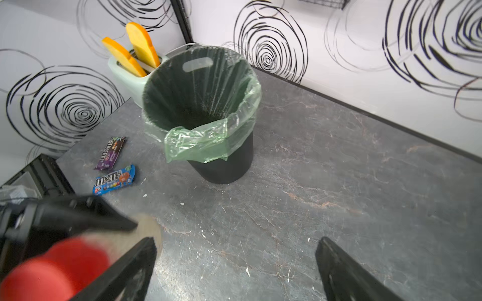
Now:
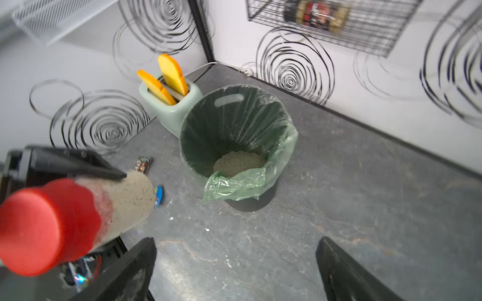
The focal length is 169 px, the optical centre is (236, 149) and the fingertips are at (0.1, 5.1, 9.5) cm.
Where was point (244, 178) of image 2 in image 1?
[206, 129]
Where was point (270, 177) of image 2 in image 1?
[233, 128]
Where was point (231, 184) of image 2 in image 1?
[192, 136]
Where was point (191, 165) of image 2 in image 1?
[157, 126]
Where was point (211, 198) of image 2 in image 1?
[173, 153]
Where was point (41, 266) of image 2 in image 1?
out of view
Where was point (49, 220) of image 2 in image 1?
out of view
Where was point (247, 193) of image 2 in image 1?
[214, 151]
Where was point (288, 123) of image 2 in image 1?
[252, 76]
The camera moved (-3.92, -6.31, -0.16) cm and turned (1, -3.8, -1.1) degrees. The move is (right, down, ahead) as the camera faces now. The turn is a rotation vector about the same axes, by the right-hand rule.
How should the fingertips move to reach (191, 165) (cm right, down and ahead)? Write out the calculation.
Match in image 1: (157, 126)
Lens distortion: small
With the camera's turn undone = (157, 126) rotated by (-1, 3.8, 1.1) degrees = (171, 128)
Parallax in y = 128 - 165 = -37 px
Pixels from centre = 128 - 149 = -21 px
Depth = (focal length · move down - pixels from centre · move ahead) / parallax = (169 · (-6.31) - (-21) · (-0.16)) / (-37) = (-1066.39 - 3.36) / (-37) = -1069.75 / (-37) = 28.9 cm
Right of the camera ≈ -7.7 cm
Down from the camera ≈ 2.4 cm
Offset = (right, down, depth) - fingertips = (-7.7, 2.4, 28.9) - (0.1, 5.1, 9.5) = (-7.8, -2.7, 19.4) cm
Between the fingers? no
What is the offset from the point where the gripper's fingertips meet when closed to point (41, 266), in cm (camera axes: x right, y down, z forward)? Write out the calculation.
Match in image 1: out of view, so can't triangulate
Estimated depth ≈ 12.1 cm
Right of the camera ≈ -14.0 cm
Down from the camera ≈ 7.8 cm
Offset = (right, down, depth) - fingertips = (-14.0, 7.8, 12.1) - (0.1, 5.1, 9.5) = (-14.1, 2.7, 2.6) cm
Between the fingers? no
